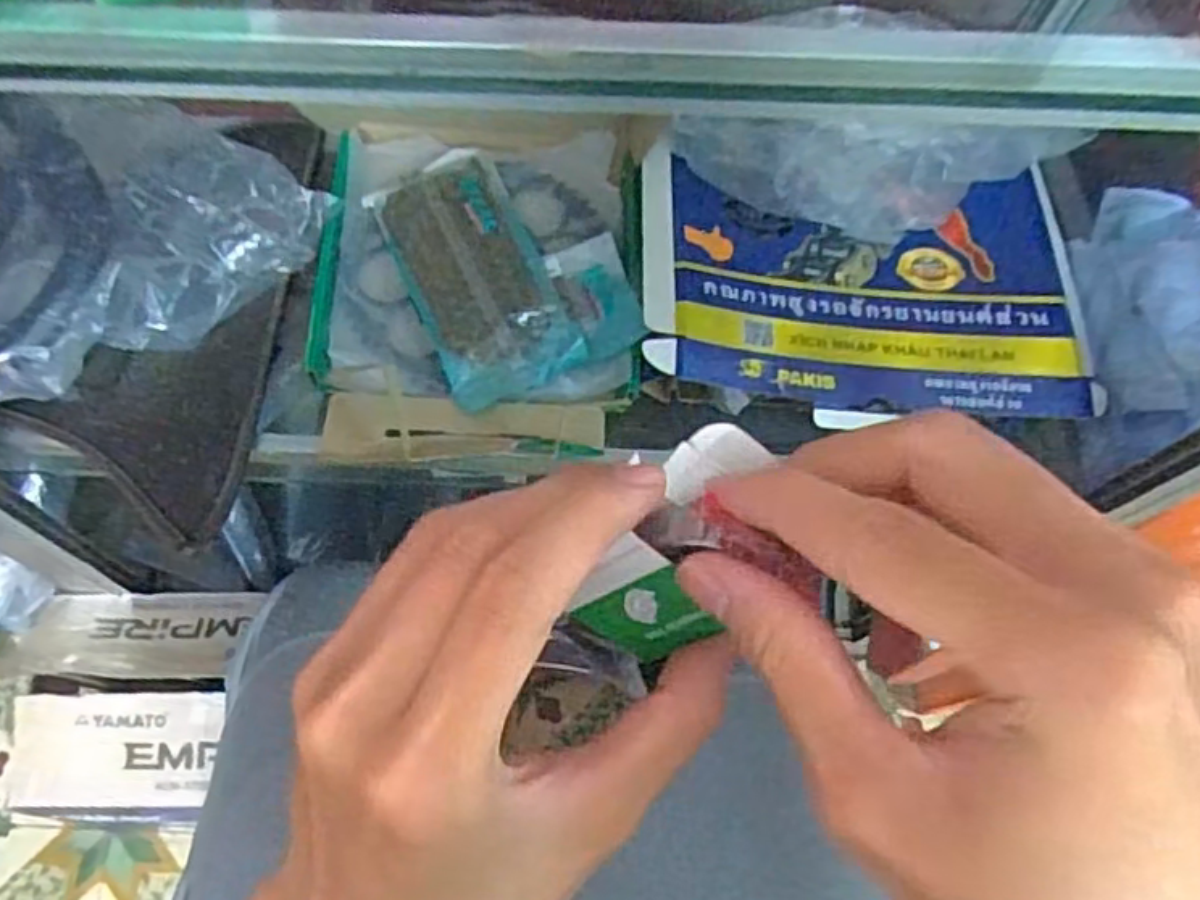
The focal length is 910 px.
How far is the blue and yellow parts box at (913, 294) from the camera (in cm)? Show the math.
Edges: (642, 277), (1079, 303)
Real size: about 30.3 cm
Size in pixels = sqrt((1079 - 642)^2 + (303 - 277)^2) = 438 px
Distance = focal length * real size / size in pixels = 910 * 30.3 / 438 = 63.0 cm
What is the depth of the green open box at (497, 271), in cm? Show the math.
Edges: (315, 278), (640, 278)
Real size: about 23.8 cm
Size in pixels = 640 - 315 = 325 px
Distance = focal length * real size / size in pixels = 910 * 23.8 / 325 = 66.6 cm
